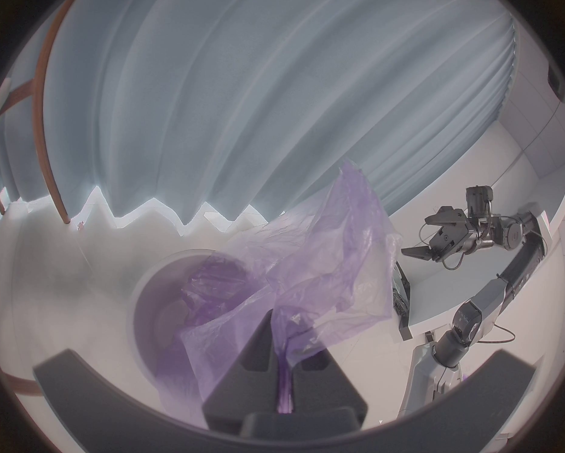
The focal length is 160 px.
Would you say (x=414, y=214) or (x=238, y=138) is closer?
(x=238, y=138)

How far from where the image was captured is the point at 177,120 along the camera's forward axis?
253 mm

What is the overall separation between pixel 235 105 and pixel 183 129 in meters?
0.13

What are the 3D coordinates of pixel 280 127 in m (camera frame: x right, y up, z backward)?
(-0.005, 0.248, -0.352)

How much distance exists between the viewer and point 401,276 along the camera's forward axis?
5.695 feet

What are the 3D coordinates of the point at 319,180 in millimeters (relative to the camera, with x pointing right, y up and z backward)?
(163, 203, -661)

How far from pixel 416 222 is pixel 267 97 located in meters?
2.25

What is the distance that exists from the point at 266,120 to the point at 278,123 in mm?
32

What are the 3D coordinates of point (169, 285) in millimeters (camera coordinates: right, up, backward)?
(-176, -92, -201)

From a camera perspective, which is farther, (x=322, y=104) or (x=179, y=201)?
(x=179, y=201)

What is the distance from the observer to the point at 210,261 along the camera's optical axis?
0.22 metres

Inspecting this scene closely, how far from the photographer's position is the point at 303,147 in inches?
19.05

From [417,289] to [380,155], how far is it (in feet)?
6.19

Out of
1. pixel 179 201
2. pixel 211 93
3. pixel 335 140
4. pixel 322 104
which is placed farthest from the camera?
pixel 335 140

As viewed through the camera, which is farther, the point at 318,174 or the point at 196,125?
the point at 318,174

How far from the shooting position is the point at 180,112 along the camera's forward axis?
0.799 ft

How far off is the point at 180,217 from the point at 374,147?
769 millimetres

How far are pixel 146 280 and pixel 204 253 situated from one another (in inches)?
3.49

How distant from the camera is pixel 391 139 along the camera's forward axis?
1.751ft

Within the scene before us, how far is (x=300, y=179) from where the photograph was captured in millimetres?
558

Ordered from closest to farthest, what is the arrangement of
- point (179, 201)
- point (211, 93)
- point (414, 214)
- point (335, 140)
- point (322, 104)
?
1. point (211, 93)
2. point (322, 104)
3. point (179, 201)
4. point (335, 140)
5. point (414, 214)

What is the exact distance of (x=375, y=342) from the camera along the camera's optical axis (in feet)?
2.45

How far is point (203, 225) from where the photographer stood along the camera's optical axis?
0.54 meters
